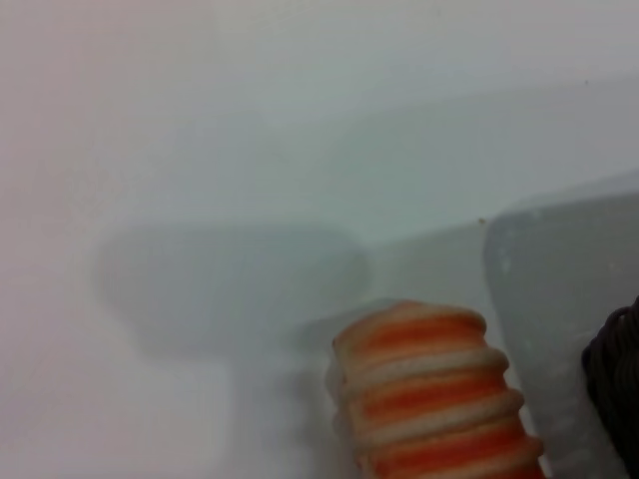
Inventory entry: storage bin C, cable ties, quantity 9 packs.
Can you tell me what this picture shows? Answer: A blurry close view of a pale surface with soft shadows, a ridged orange and cream object at the bottom, and a grey area with something dark and textured at the right edge.
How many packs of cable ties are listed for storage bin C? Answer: The entry lists 9 packs of cable ties.
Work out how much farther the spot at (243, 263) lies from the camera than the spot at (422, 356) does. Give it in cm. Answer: approx. 6.1 cm
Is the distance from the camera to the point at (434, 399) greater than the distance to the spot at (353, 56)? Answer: no
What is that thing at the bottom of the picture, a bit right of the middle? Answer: It's a ridged object with orange and cream stripes, though I can't tell exactly what it is.
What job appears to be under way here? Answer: No clear task can be made out, as the photo just shows a few objects on or near a pale surface.
